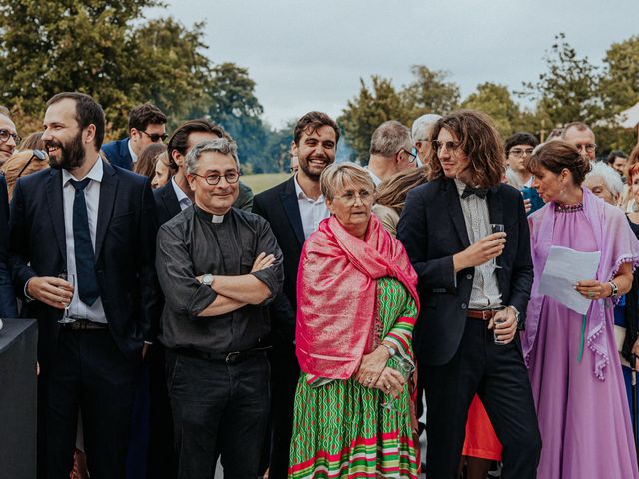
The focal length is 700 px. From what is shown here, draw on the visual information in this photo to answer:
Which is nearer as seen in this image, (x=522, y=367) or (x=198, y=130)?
(x=522, y=367)

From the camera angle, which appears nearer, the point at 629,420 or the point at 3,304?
the point at 3,304

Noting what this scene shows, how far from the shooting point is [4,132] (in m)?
5.13

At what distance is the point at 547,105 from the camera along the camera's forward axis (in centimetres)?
2731

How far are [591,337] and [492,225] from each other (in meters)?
1.17

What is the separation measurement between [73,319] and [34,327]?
0.57 metres

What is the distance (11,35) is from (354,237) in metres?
26.5

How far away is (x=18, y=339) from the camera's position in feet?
9.84

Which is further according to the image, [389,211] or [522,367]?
[389,211]

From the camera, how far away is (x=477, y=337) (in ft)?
13.4

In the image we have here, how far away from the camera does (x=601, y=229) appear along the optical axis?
4.56 metres

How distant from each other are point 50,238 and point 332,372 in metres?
1.77

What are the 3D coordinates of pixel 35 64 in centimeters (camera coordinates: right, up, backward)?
(-1049, 647, -2584)

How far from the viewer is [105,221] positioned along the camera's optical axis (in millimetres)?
4059

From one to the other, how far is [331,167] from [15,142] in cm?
272

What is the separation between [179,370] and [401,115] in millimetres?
46211

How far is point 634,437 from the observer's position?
190 inches

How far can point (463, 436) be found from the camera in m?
4.18

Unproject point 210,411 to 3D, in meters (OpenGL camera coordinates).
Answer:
(-0.59, -0.94, -3.80)

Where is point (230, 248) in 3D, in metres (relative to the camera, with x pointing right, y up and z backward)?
(-0.50, -0.05, -3.94)

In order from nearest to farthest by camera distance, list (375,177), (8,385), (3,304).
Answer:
(8,385)
(3,304)
(375,177)

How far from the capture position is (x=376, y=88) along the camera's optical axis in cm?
4822

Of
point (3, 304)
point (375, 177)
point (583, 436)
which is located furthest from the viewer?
point (375, 177)
